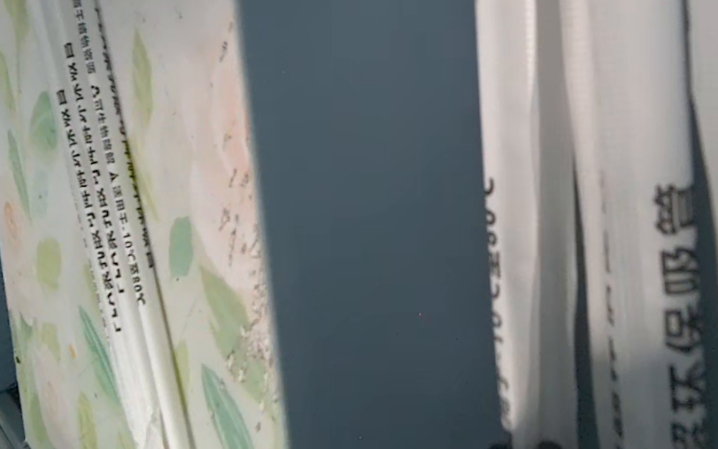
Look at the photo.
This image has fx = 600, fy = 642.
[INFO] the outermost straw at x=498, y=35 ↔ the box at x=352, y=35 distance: 2 cm
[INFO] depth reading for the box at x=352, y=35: 8 cm
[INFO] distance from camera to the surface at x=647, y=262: 8 cm
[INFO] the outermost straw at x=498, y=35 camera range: 9 cm
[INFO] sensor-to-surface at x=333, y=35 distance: 8 cm
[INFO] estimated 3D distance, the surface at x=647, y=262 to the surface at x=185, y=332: 18 cm
